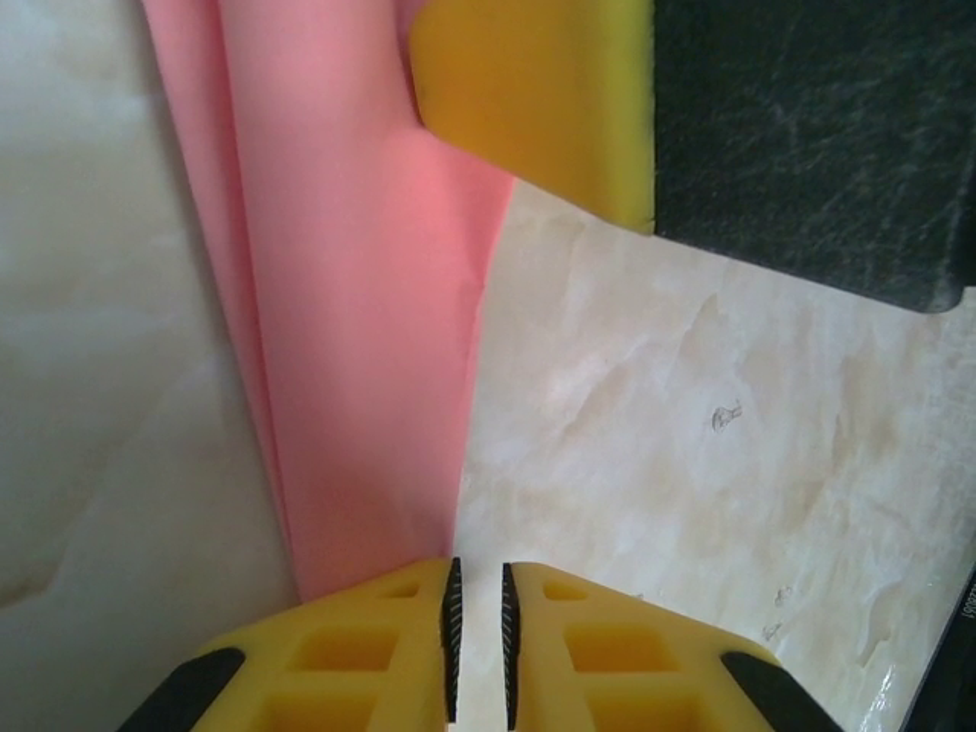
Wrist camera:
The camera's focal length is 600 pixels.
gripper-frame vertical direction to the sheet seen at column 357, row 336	up
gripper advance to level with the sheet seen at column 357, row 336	0.7 centimeters
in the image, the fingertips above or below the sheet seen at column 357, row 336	below
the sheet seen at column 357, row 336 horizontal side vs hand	left
